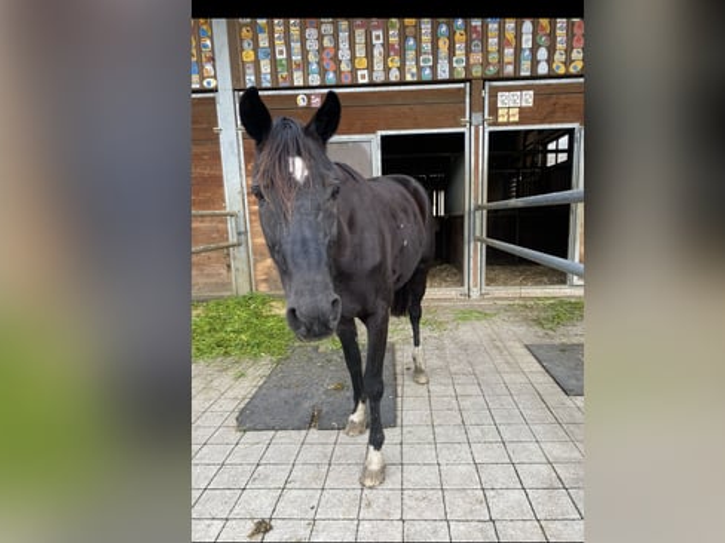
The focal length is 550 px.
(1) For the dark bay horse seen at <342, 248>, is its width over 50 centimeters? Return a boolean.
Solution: true
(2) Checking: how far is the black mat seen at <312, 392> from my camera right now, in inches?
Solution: 122.8 inches
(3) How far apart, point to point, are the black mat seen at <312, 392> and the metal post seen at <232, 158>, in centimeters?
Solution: 269.5 centimeters
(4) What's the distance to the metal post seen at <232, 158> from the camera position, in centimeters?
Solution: 492.6 centimeters
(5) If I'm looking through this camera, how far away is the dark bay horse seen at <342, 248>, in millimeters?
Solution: 2210 millimeters
